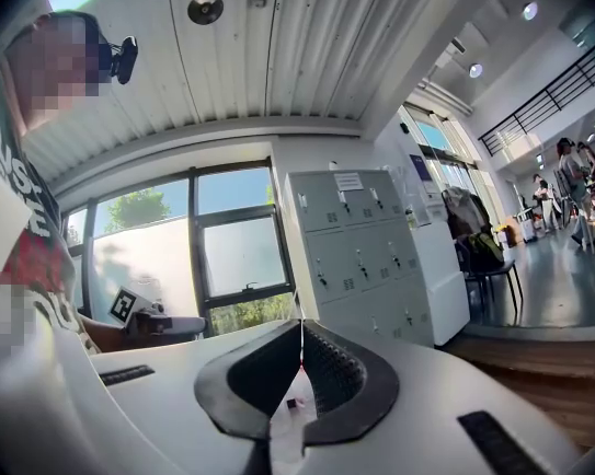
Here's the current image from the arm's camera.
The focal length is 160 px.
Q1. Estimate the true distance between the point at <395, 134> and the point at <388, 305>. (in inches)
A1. 102.9in.

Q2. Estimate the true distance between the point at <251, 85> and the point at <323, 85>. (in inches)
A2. 29.4in.

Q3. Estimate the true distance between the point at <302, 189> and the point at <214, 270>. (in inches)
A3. 47.3in.

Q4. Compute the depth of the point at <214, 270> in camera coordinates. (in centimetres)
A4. 158.3cm.

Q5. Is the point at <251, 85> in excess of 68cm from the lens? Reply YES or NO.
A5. YES.

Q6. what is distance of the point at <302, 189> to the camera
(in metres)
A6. 1.110m.

